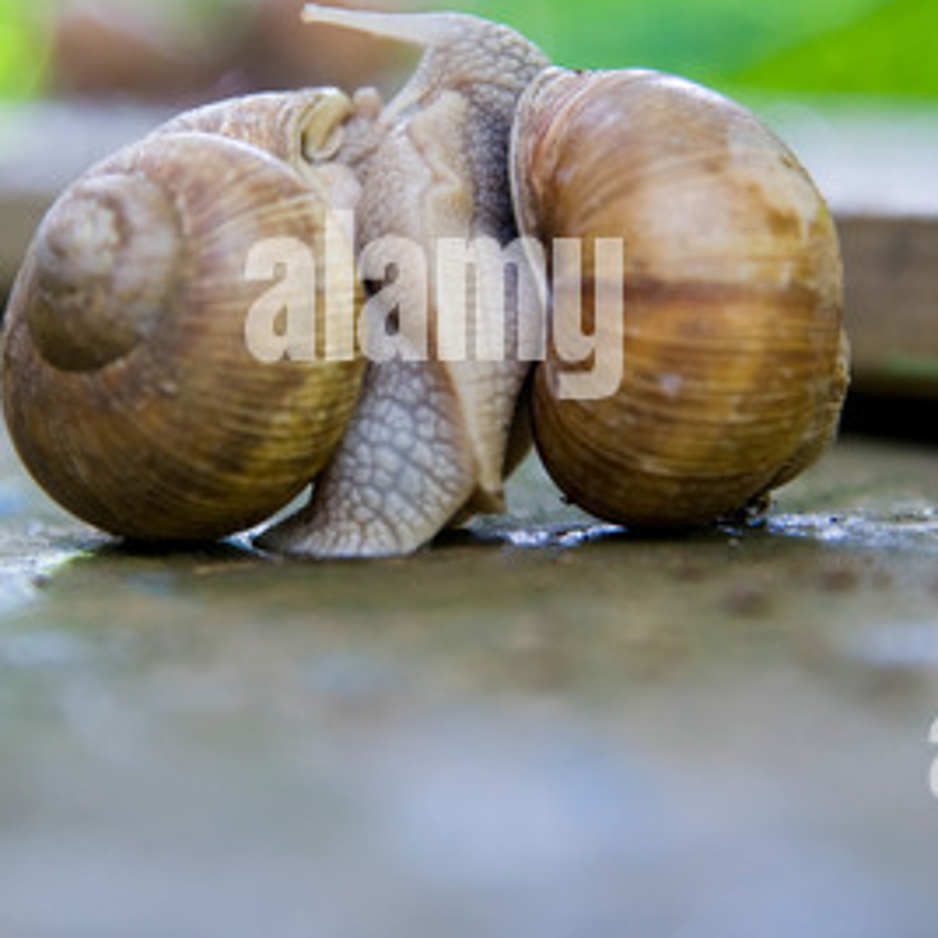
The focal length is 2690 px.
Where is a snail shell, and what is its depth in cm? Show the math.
Pixel: (684, 295)
Endpoints: (638, 71), (726, 512)
Span in the image = √((726 - 638)² + (512 - 71)²) = 450 px
Real span ≈ 4.0 cm
Depth = focal length · real span / span in the image = 2690 · 4.0 / 450 = 23.9 cm
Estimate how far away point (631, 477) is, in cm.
24.3
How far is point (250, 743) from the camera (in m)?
0.191
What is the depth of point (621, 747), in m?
0.189
